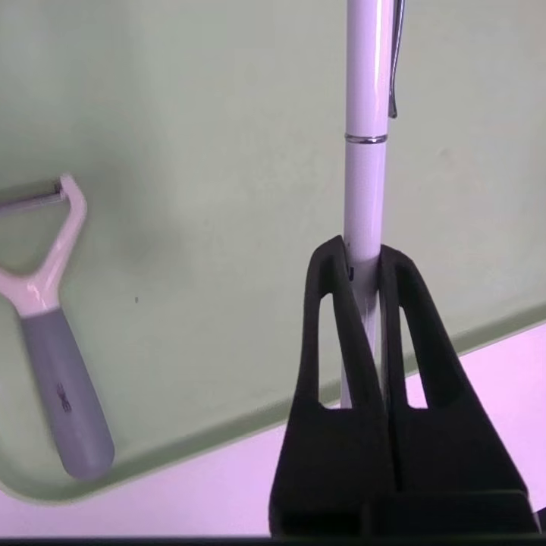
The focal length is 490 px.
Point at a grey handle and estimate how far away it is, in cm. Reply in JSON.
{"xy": [69, 399], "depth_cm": 22.4}
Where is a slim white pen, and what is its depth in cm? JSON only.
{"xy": [372, 35], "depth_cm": 9.0}
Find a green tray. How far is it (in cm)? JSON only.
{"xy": [170, 97], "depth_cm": 23.5}
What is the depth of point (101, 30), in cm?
22.3
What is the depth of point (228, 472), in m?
0.274
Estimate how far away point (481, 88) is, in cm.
27.5
